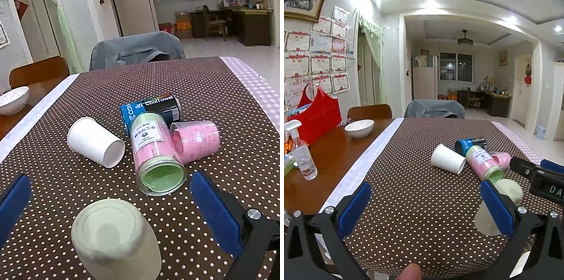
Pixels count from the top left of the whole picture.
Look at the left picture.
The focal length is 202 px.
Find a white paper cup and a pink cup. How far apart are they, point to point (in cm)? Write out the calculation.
White paper cup: pixel (93, 146), depth ~ 32.5 cm
Pink cup: pixel (196, 140), depth ~ 27.5 cm
Offset in the image plane ~ 15.3 cm
Depth offset = 32.5 - 27.5 = 5.0 cm
Total distance = sqrt(offset in the image plane**2 + depth offset**2) = sqrt(15.3**2 + 5.0**2) = 16.1 cm
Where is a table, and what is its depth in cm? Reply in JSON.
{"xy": [191, 72], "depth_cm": 62.1}
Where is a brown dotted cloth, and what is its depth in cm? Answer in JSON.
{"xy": [51, 192], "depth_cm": 31.7}
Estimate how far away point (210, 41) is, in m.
3.69
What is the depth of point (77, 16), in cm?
222.4
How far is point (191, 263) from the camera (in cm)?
16.7
